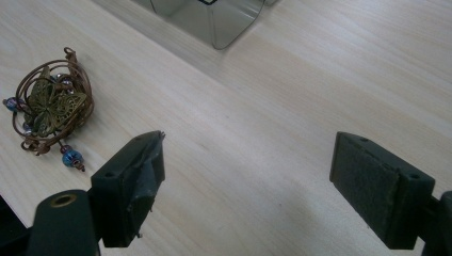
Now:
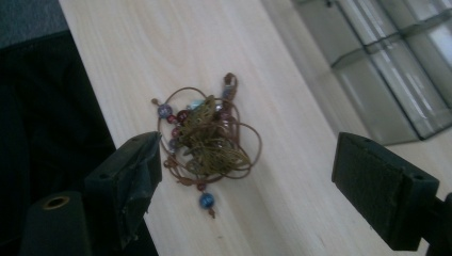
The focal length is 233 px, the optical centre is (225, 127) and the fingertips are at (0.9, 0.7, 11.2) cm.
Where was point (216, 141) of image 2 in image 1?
[57, 97]
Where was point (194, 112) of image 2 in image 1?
[33, 86]
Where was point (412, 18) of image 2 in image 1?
out of view
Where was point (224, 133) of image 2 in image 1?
[61, 86]
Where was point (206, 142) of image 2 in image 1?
[49, 103]
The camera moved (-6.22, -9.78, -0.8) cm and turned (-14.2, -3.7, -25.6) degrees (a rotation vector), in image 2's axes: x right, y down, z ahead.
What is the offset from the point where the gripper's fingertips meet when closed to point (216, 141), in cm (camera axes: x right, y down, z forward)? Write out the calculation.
Match in image 1: (57, 97)
Lens distortion: small
With the camera's turn undone = (57, 97) rotated by (14.2, 3.7, 25.6) degrees = (106, -34)
Parallax in y = -34 - 141 = -175 px
Pixels from centre = -34 - 127 = -161 px
Depth = (focal length × move down - pixels from centre × move ahead) / parallax = (233 × (-9.78) - (-161) × (-0.8)) / (-175) = (-2278.74 - 128.8) / (-175) = -2407.54 / (-175) = 13.8 cm
Right of the camera = (x - centre x) × depth / focal length = (216 - 225) × 13.8 / 233 = -0.5 cm
Down from the camera = (y - centre y) × depth / focal length = (141 - 127) × 13.8 / 233 = 0.8 cm
From the fingertips = (right, down, depth) - fingertips = (-0.5, 0.8, 13.8) - (0.9, 0.7, 11.2) = (-1.4, 0.1, 2.6) cm
Is that point where the fingertips would close? no
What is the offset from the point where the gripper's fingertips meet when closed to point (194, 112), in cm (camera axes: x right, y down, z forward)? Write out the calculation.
Match in image 1: (33, 86)
Lens distortion: small
With the camera's turn undone = (33, 86) rotated by (14.2, 3.7, 25.6) degrees = (87, -57)
Parallax in y = -57 - 112 = -169 px
Pixels from centre = -57 - 127 = -184 px
Depth = (focal length × move down - pixels from centre × move ahead) / parallax = (233 × (-9.78) - (-184) × (-0.8)) / (-169) = (-2278.74 - 147.2) / (-169) = -2425.94 / (-169) = 14.4 cm
Right of the camera = (x - centre x) × depth / focal length = (194 - 225) × 14.4 / 233 = -1.9 cm
Down from the camera = (y - centre y) × depth / focal length = (112 - 127) × 14.4 / 233 = -0.9 cm
From the fingertips = (right, down, depth) - fingertips = (-1.9, -0.9, 14.4) - (0.9, 0.7, 11.2) = (-2.8, -1.6, 3.2) cm
Is that point where the fingertips would close? no
